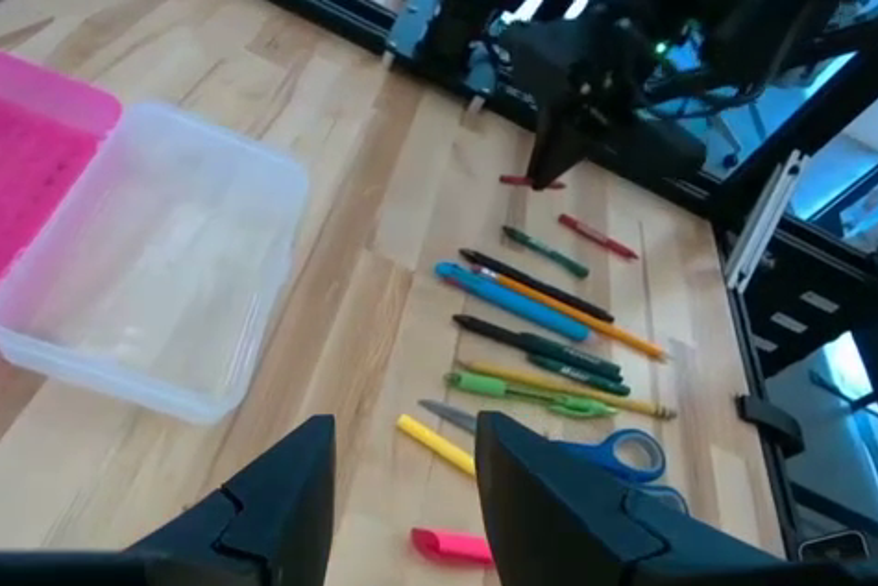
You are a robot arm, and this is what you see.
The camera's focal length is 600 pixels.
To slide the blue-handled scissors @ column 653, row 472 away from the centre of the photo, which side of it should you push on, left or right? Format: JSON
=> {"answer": "left"}
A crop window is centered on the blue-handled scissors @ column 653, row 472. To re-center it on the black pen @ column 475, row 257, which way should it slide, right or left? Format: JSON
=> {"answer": "left"}
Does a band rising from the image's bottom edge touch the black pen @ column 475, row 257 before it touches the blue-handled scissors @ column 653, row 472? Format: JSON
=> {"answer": "no"}
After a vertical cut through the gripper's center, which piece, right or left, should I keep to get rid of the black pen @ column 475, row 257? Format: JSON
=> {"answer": "left"}
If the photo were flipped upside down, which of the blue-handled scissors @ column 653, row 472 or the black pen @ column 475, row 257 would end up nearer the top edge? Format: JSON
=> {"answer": "the blue-handled scissors"}
